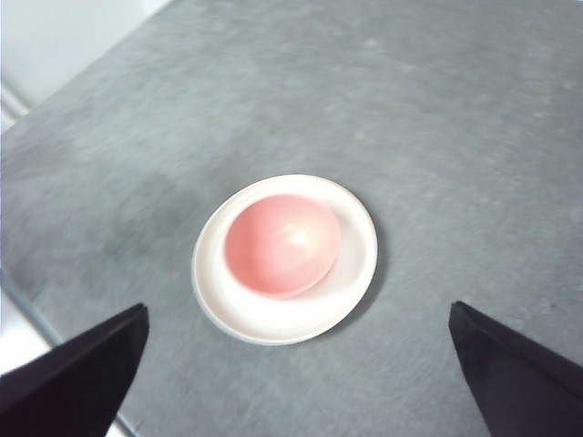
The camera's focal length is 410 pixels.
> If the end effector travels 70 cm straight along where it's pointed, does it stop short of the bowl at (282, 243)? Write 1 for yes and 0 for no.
0
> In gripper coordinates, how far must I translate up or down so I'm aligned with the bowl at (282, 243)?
Down: 12.0 cm.
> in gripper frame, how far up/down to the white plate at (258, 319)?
Down: 17.8 cm.
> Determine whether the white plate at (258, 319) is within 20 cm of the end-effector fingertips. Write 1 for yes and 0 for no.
0
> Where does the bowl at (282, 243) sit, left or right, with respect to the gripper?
Left.
